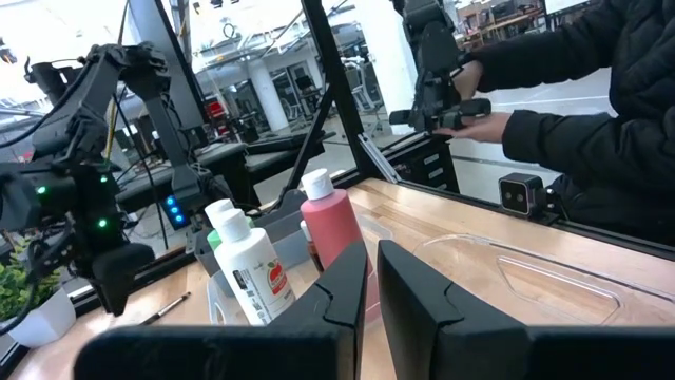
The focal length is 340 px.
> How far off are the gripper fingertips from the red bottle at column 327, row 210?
20.9 centimetres in a straight line.
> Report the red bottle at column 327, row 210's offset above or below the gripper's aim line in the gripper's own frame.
It's 6.8 centimetres down in the gripper's frame.
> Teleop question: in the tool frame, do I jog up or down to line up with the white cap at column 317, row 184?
You'd move down.
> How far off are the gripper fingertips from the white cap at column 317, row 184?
22.1 centimetres in a straight line.
